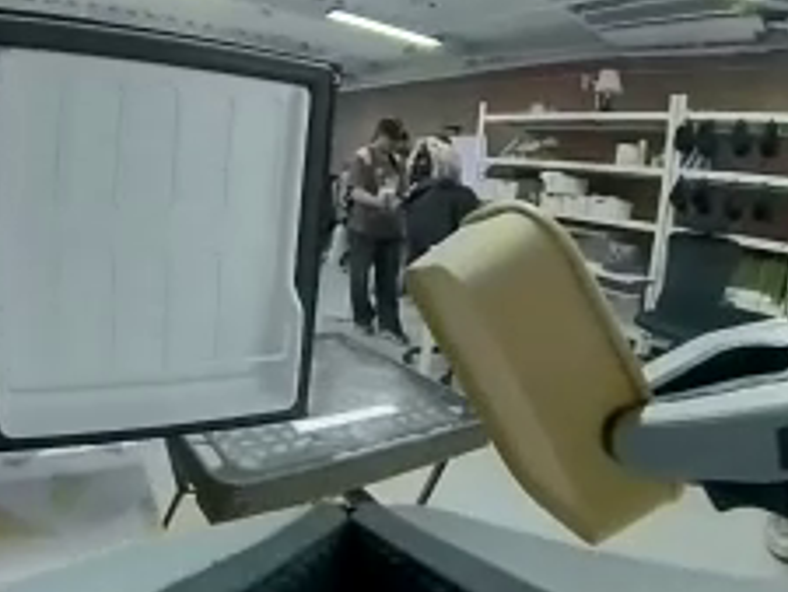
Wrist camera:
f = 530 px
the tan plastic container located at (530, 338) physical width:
2.5 inches
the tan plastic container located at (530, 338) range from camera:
7.9 inches
